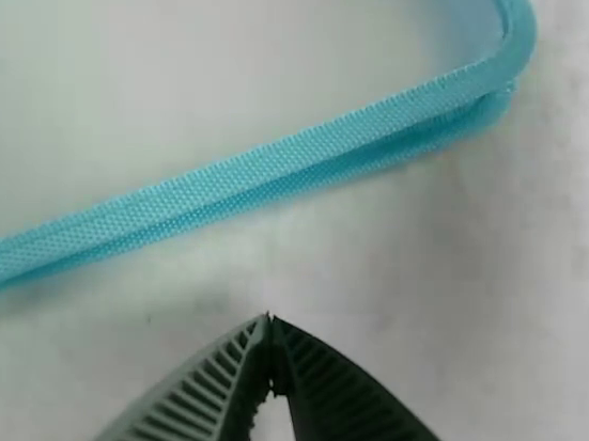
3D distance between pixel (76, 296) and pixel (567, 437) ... 0.17 m
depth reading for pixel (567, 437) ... 0.15 m
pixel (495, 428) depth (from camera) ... 0.15 m
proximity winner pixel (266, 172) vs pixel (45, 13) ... pixel (266, 172)
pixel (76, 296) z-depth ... 0.17 m
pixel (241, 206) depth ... 0.17 m
